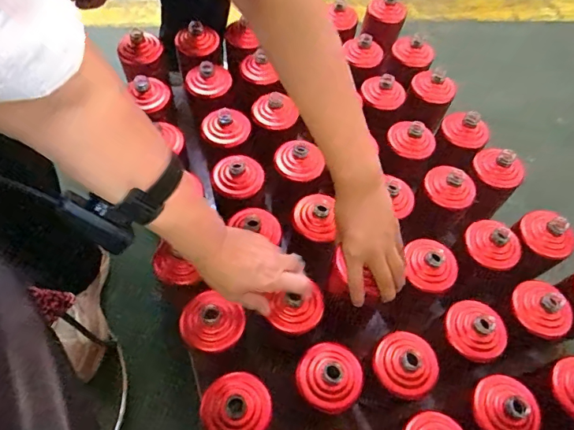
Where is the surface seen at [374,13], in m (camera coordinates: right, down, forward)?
(0.186, -0.426, 0.931)

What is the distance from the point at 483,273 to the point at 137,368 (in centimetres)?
69.1

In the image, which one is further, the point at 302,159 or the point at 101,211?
the point at 302,159

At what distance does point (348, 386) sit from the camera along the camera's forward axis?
525 mm

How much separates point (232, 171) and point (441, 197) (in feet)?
1.084

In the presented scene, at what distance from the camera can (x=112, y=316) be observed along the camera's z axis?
866mm

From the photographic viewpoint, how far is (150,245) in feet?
2.928

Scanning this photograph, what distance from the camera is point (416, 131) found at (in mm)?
722

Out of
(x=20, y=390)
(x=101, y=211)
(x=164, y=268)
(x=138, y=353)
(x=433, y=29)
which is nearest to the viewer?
(x=20, y=390)

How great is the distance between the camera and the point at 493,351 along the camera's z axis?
566 millimetres

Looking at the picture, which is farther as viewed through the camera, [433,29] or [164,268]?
[433,29]

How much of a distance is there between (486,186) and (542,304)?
0.715 feet

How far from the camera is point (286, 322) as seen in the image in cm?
56.9

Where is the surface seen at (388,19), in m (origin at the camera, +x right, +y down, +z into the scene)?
(0.216, -0.417, 0.936)

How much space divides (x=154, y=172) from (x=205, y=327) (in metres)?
0.258

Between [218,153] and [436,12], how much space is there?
941 mm

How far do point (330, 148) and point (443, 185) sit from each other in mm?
278

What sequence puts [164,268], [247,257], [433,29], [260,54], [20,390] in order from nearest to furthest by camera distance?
[20,390]
[247,257]
[164,268]
[260,54]
[433,29]

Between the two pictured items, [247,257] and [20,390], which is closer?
[20,390]

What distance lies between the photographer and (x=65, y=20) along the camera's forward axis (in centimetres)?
26.6

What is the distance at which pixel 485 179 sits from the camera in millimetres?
726

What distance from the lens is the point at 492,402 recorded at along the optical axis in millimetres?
522

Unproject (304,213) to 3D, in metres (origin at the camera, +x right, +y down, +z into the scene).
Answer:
(0.026, -0.002, 0.643)
